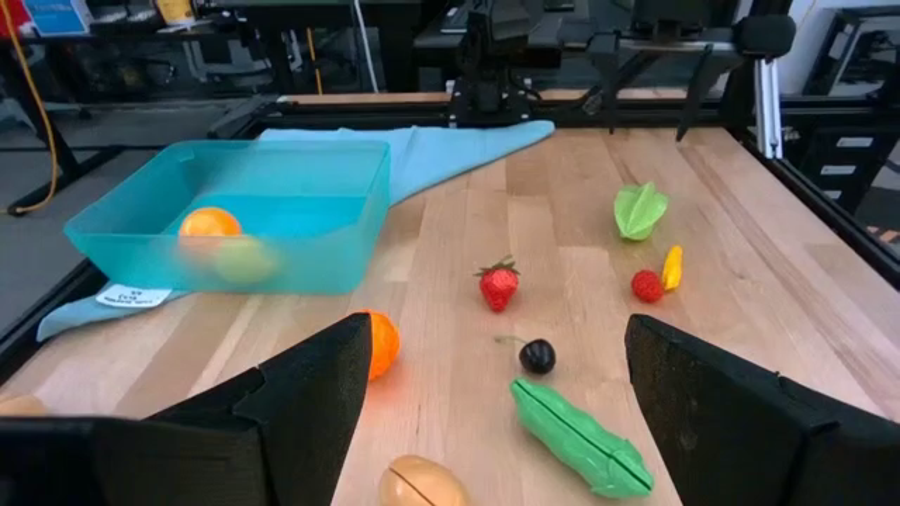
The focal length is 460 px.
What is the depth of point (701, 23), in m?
0.364
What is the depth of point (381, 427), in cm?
29.5
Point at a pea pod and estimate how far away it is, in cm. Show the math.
Pixel: (595, 451)
Edges: (560, 458), (596, 421)
Size in the image = √((596 − 560)² + (458 − 421)²) = 52 px
True size ≈ 3.0 cm
Depth = focal length × true size ÷ size in the image = 460 × 3.0 ÷ 52 = 26.5 cm
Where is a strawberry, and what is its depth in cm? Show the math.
Pixel: (498, 283)
Edges: (483, 294), (518, 276)
Size in the image = √((518 − 483)² + (294 − 276)²) = 39 px
True size ≈ 3.2 cm
Depth = focal length × true size ÷ size in the image = 460 × 3.2 ÷ 39 = 37.7 cm
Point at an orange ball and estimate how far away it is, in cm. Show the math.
Pixel: (386, 336)
Edges: (379, 314), (385, 371)
Size in the image = √((385 − 379)² + (371 − 314)²) = 57 px
True size ≈ 3.9 cm
Depth = focal length × true size ÷ size in the image = 460 × 3.9 ÷ 57 = 31.5 cm
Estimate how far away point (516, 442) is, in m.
0.283
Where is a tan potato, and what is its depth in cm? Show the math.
Pixel: (419, 484)
Edges: (381, 480), (457, 480)
Size in the image = 457 − 381 = 76 px
True size ≈ 3.9 cm
Depth = focal length × true size ÷ size in the image = 460 × 3.9 ÷ 76 = 23.6 cm
